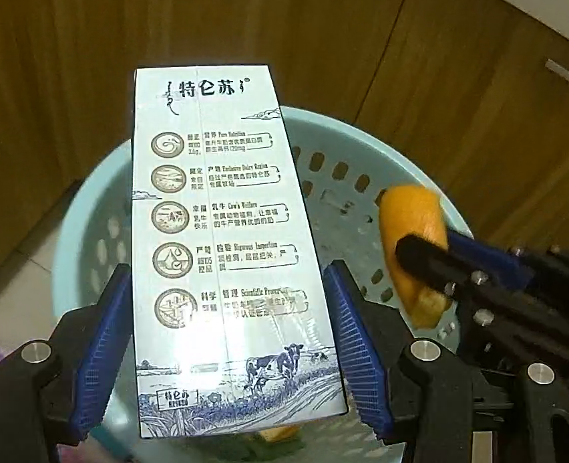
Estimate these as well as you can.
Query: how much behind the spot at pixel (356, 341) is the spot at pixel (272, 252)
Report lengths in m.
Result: It's 0.025 m farther away.
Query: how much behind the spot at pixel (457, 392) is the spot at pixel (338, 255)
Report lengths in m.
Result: It's 0.311 m farther away.
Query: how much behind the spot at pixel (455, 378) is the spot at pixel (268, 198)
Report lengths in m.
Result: It's 0.052 m farther away.
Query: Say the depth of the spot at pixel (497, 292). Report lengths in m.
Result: The depth is 0.135 m.
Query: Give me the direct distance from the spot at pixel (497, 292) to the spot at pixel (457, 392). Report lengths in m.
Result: It's about 0.078 m.
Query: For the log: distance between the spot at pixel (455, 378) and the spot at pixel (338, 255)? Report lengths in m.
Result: approx 0.308 m
